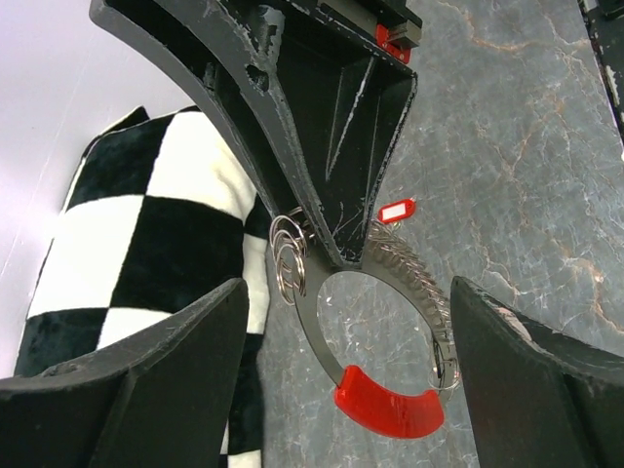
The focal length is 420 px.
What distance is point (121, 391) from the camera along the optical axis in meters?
0.072

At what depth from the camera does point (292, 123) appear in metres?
0.138

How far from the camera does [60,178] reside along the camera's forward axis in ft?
2.397

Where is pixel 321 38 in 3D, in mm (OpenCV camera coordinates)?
(3, -65, 140)

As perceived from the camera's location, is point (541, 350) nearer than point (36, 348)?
Yes

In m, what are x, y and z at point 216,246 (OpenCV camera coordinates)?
(-0.120, 0.016, 0.553)

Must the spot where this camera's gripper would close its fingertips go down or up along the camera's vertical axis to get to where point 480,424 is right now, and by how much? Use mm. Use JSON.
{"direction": "down", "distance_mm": 33}

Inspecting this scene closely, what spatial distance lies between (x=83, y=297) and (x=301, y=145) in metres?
0.455

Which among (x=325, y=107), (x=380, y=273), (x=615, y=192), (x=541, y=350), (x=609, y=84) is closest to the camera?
(x=541, y=350)

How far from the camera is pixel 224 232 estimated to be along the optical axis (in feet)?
1.862

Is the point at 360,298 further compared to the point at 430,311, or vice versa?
the point at 360,298

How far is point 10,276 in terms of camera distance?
0.645 meters

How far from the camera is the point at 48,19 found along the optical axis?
0.773m

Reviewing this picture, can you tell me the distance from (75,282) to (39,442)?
0.531 metres

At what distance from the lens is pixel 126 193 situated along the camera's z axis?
56.9cm

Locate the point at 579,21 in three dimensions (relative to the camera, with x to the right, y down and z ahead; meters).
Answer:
(0.276, -0.219, 0.406)

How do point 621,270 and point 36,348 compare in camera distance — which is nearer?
point 621,270

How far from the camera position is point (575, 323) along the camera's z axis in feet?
1.042

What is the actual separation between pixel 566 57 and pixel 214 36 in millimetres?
419

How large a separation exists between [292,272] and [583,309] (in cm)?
27.7

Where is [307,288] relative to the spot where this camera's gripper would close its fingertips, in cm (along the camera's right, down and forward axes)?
(-1.4, 0.2, 1.3)

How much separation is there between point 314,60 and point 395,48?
0.114 ft

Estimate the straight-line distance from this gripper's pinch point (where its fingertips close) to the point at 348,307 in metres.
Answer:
0.343

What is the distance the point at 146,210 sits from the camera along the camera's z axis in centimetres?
55.2

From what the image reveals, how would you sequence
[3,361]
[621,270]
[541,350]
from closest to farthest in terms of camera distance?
[541,350], [621,270], [3,361]

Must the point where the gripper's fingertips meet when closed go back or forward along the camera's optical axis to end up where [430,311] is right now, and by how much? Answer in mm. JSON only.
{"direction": "forward", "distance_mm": 69}

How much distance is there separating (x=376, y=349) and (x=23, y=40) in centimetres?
75.6
